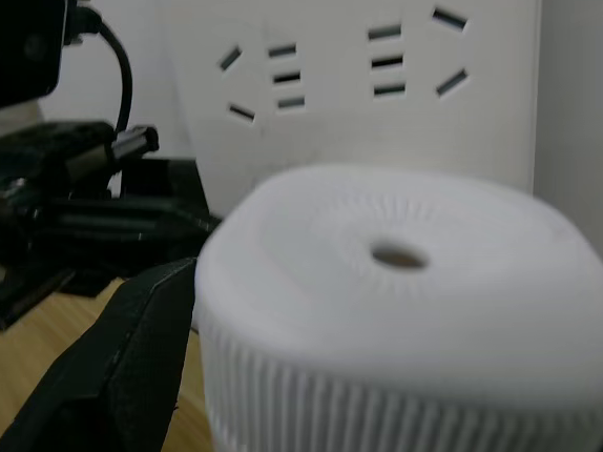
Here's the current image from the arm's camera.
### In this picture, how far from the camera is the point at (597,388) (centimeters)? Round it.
6 cm from the camera.

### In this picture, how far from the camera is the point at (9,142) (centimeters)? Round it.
13 cm from the camera.

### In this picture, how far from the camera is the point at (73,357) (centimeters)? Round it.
6 cm from the camera.

